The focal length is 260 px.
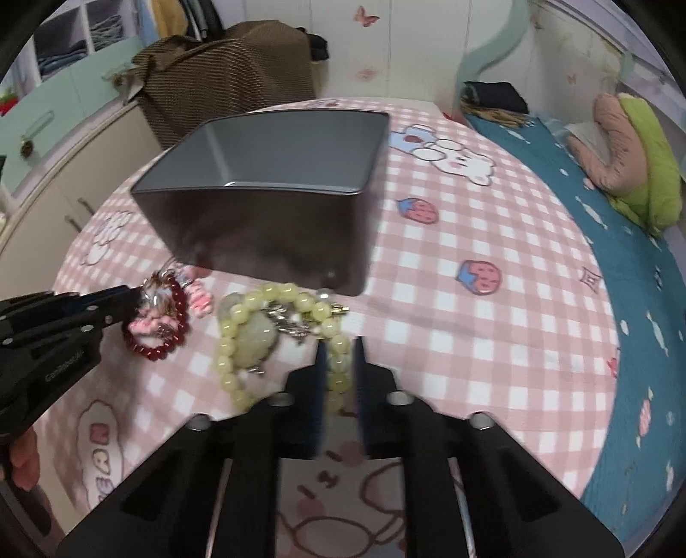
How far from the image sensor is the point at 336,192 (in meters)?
0.092

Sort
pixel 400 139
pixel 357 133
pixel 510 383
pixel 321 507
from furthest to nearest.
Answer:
pixel 400 139 → pixel 357 133 → pixel 510 383 → pixel 321 507

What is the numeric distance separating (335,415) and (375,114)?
0.169 m

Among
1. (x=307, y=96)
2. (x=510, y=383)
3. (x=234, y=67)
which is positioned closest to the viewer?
(x=510, y=383)

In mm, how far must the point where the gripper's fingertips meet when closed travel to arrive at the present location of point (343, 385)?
18

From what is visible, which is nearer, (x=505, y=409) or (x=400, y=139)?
(x=505, y=409)

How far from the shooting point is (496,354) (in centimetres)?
12.0

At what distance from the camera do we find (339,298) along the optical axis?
0.147m

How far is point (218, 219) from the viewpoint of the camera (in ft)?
0.387

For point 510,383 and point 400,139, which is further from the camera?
point 400,139

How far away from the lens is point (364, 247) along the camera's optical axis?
4.82 inches

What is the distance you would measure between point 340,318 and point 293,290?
2.9 centimetres

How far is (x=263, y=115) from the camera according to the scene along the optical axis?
154mm

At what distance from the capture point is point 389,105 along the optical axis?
12.27 inches

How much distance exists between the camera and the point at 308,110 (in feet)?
0.483

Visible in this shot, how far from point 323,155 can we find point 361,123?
0.040 metres

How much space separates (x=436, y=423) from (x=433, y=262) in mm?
113

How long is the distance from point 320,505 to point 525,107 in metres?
1.508

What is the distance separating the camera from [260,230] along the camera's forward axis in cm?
11.8

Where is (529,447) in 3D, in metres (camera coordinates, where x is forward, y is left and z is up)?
(0.089, -0.098, -0.082)

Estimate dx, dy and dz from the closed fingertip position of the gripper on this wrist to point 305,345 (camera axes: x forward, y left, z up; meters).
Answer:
(0.003, 0.018, 0.006)

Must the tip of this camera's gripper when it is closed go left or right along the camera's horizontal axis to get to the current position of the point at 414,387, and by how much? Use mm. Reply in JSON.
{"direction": "right", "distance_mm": 35}

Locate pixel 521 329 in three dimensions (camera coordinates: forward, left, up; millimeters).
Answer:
(126, -107, -26)

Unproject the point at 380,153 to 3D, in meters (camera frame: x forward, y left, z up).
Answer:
(0.113, -0.020, 0.062)

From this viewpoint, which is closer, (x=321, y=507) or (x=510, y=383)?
(x=321, y=507)

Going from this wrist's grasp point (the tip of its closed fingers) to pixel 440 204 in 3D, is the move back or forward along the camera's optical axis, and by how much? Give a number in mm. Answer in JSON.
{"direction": "forward", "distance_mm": 56}

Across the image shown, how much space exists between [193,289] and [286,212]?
94mm
